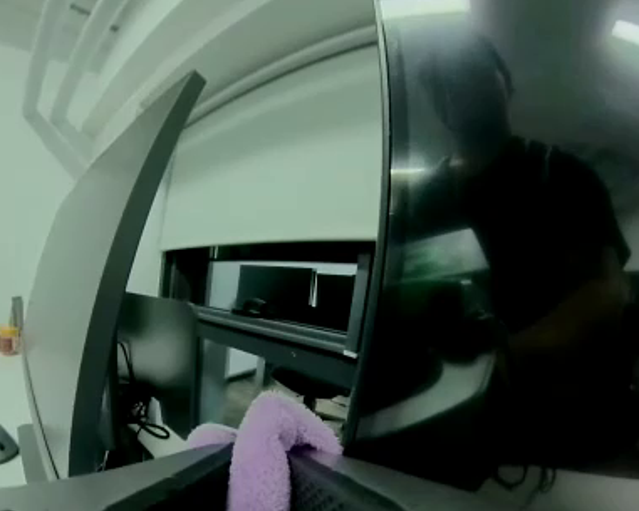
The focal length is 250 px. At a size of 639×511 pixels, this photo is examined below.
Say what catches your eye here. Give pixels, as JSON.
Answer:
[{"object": "monitor", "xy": [525, 188]}]

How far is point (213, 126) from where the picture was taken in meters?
0.946

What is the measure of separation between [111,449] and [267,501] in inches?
13.28

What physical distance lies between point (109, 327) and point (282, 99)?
85.8 cm

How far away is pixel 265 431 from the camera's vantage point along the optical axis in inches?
3.15

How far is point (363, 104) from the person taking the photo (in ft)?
2.092

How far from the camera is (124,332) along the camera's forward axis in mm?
446

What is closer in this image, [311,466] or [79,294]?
[311,466]

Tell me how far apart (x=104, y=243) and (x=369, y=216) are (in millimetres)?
509

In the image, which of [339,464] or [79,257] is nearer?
[339,464]

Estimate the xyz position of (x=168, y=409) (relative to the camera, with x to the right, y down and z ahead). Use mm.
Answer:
(-271, 275, 351)

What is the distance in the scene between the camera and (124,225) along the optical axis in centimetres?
12.5

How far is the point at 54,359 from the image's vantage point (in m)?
0.121

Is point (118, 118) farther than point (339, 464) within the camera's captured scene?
Yes

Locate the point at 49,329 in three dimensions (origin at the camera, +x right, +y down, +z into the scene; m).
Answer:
(-0.258, 0.056, 0.154)

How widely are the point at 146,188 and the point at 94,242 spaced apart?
0.058m

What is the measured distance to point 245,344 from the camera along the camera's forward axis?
2.487 feet

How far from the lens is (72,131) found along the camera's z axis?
45.72 inches
